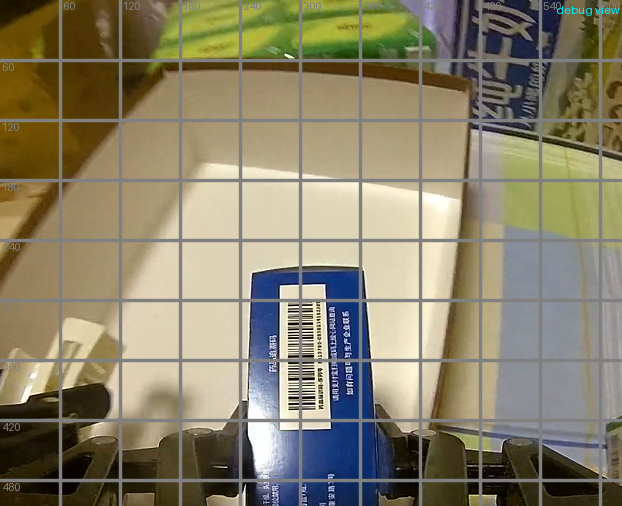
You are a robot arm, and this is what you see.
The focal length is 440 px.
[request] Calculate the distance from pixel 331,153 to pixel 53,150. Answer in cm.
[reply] 85.0 cm
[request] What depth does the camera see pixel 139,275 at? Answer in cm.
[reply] 34.0 cm
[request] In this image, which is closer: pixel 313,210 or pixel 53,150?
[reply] pixel 313,210
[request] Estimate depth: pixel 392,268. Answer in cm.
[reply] 32.2 cm
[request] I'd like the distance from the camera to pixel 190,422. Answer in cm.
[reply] 26.3 cm
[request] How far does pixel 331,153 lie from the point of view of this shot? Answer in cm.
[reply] 36.3 cm
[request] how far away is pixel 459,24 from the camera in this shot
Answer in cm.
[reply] 33.4 cm
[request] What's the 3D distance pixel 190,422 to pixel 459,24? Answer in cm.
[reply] 38.0 cm
